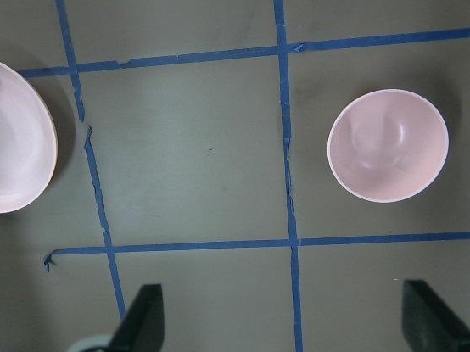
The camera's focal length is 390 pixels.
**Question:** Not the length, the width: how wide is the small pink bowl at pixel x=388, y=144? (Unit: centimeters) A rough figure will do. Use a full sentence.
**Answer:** The real width of the small pink bowl at pixel x=388, y=144 is roughly 12 centimeters.

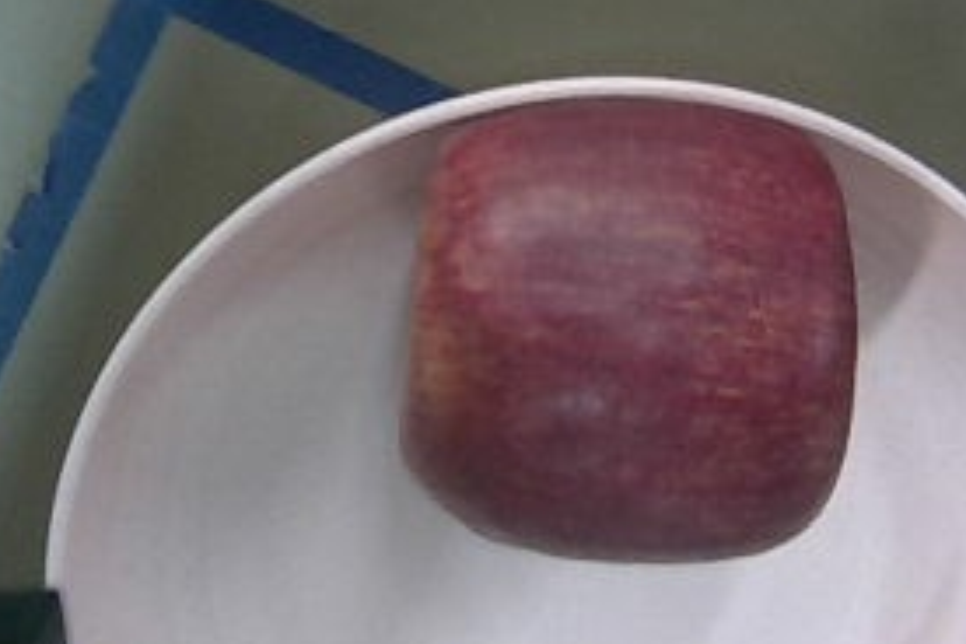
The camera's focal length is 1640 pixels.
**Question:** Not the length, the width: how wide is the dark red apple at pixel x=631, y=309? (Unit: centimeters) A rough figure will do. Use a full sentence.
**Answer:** The real width of the dark red apple at pixel x=631, y=309 is roughly 6 centimeters.

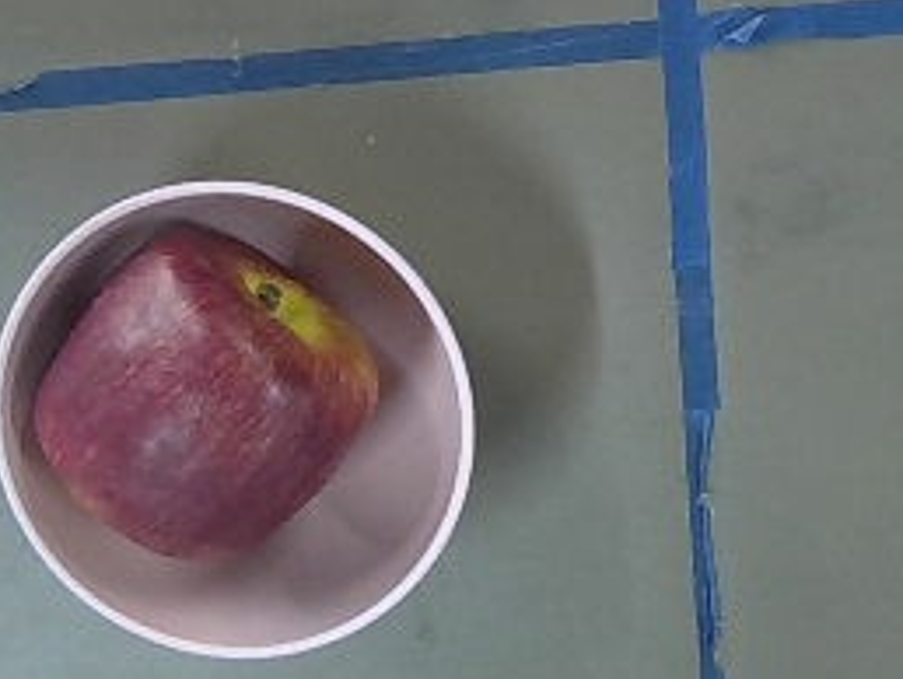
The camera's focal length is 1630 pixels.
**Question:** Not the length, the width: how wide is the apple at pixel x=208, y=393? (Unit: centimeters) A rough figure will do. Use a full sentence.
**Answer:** The real width of the apple at pixel x=208, y=393 is roughly 7 centimeters.

